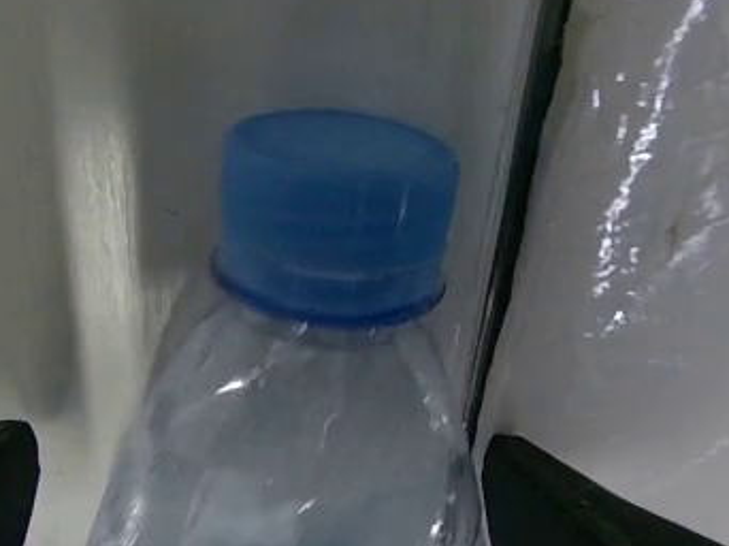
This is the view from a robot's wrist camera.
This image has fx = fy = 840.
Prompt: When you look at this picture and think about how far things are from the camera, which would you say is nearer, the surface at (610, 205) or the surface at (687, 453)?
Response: the surface at (610, 205)

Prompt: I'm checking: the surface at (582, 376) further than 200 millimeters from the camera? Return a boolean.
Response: false

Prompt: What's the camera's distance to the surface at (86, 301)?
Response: 138 millimeters

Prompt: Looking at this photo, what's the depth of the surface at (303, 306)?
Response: 125 millimeters

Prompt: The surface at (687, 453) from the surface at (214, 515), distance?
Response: 90 millimeters

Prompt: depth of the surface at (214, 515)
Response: 134 millimeters

